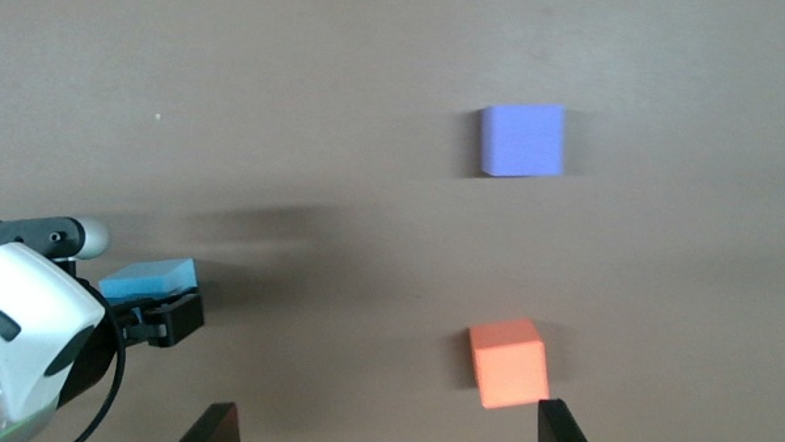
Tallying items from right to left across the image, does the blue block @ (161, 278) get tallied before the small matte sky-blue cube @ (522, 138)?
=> no
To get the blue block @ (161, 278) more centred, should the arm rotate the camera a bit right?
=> no
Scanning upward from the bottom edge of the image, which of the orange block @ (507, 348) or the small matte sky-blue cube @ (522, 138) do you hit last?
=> the small matte sky-blue cube
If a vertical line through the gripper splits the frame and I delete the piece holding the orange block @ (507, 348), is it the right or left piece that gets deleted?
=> right
